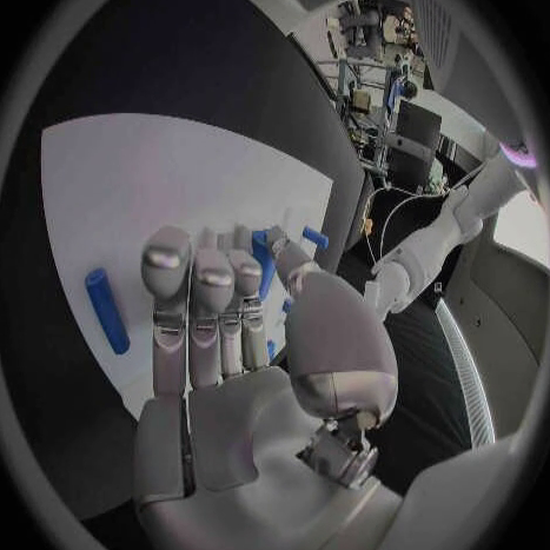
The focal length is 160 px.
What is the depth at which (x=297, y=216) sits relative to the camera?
0.748 ft

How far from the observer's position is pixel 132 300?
8.8 cm

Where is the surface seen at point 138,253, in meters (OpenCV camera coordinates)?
(-0.093, -0.012, 0.084)

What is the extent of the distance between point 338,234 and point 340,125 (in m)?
0.30

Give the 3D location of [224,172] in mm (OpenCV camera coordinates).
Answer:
(-40, -66, 114)

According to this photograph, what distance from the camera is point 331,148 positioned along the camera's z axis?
0.805ft

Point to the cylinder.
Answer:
(106, 309)

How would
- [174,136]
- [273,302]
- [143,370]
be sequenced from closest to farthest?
[174,136], [143,370], [273,302]

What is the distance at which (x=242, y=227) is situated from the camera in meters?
0.15

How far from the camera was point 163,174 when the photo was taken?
7.8 cm

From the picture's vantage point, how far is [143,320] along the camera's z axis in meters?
0.10

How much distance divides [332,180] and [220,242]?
0.27m

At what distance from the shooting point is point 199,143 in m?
0.09

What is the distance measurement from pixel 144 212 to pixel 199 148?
0.168ft

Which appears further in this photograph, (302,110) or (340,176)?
(340,176)

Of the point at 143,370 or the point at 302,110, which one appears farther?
the point at 302,110

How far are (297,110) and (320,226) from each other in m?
0.21

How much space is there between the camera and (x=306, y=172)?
208 mm
